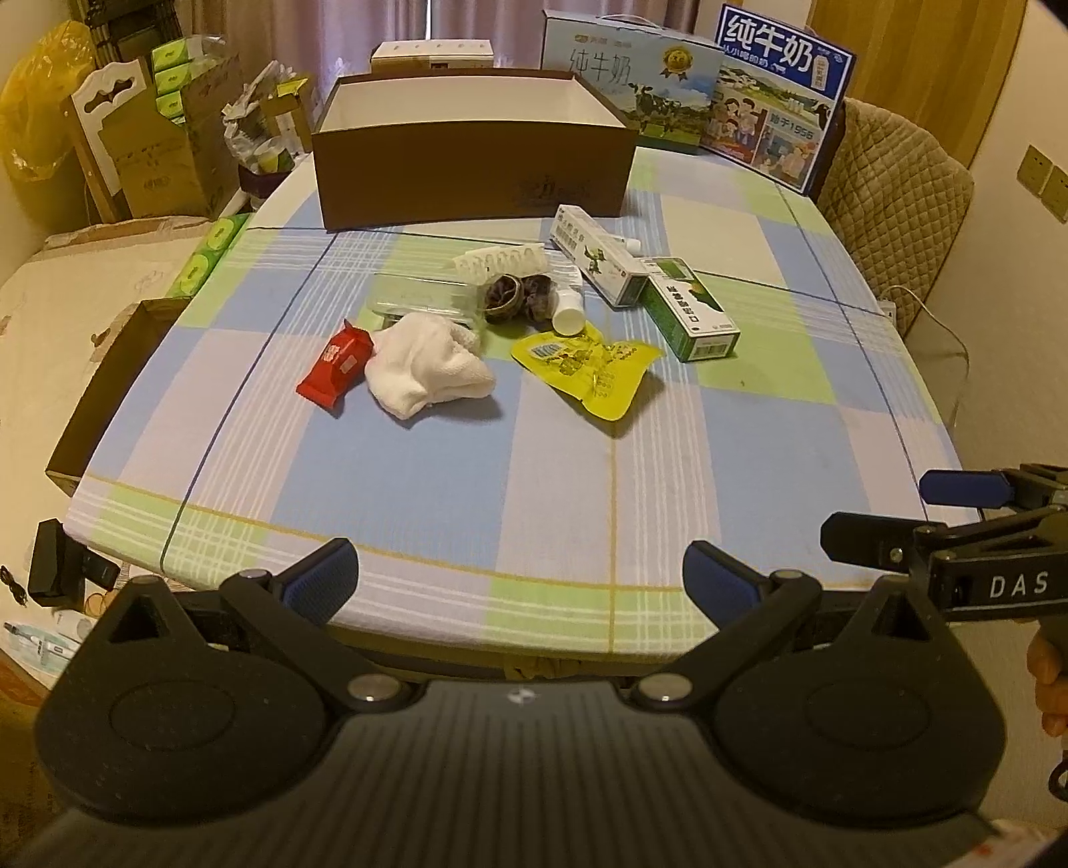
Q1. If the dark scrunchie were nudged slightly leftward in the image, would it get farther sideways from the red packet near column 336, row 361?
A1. No.

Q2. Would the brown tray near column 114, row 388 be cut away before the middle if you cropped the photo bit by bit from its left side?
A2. Yes.

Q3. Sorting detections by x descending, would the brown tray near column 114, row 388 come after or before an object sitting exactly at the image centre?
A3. After.

